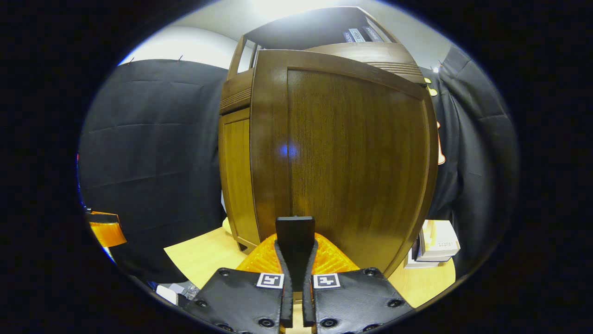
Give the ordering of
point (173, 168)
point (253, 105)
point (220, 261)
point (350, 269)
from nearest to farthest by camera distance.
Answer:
point (350, 269) < point (253, 105) < point (220, 261) < point (173, 168)

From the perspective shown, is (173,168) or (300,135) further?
(173,168)

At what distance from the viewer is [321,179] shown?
14.0 centimetres

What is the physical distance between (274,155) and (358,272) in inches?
4.83

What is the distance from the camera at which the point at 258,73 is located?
0.374 feet

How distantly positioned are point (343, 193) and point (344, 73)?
141 mm

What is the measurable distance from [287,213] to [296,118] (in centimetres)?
10.4

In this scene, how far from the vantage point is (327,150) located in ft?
0.443

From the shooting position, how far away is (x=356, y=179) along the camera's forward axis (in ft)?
0.464

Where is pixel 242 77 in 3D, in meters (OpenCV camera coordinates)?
(-0.173, -0.329, 0.352)

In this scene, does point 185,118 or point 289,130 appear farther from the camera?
point 185,118

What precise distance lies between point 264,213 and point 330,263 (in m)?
0.086

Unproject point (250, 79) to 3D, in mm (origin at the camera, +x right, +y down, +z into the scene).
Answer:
(-135, -300, 338)

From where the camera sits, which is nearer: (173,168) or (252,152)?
(252,152)

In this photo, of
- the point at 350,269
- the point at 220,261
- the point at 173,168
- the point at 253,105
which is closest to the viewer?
the point at 350,269

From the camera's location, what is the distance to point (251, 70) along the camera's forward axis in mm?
336

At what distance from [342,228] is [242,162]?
32.8cm

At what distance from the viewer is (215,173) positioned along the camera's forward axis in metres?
1.009

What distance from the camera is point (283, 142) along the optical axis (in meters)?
0.131

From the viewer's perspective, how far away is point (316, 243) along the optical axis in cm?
11.2

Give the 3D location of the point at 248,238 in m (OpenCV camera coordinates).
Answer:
(-0.178, 0.278, 0.463)

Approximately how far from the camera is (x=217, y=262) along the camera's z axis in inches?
15.61

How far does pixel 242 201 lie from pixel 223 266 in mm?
313
